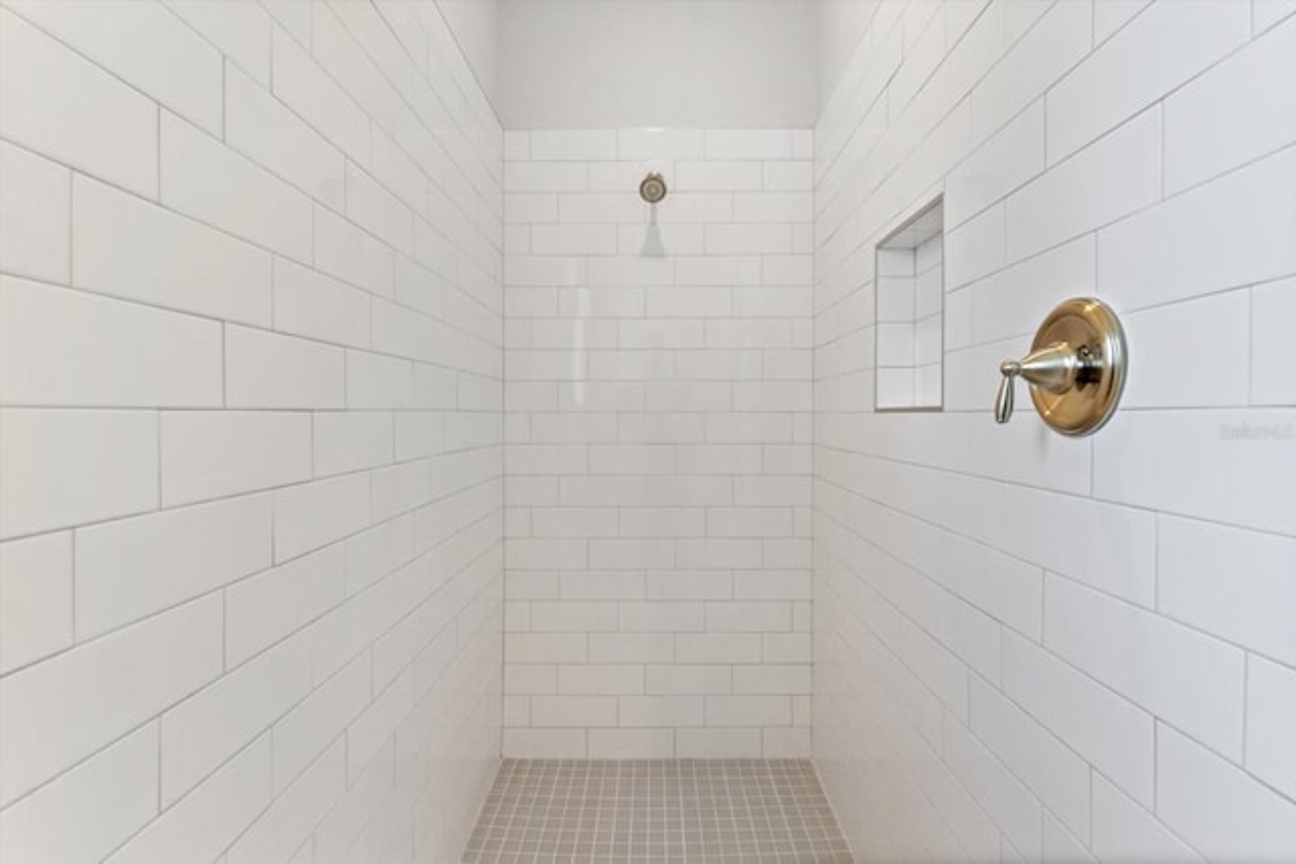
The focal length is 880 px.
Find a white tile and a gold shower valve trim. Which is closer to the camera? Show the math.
White tile: pixel (1161, 666), depth ≈ 97.0 cm
Gold shower valve trim: pixel (1070, 369), depth ≈ 109.6 cm
Compare the depths: 97.0 < 109.6
Closer: white tile
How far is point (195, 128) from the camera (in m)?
1.028
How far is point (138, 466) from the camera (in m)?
0.925
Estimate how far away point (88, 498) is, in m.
0.857
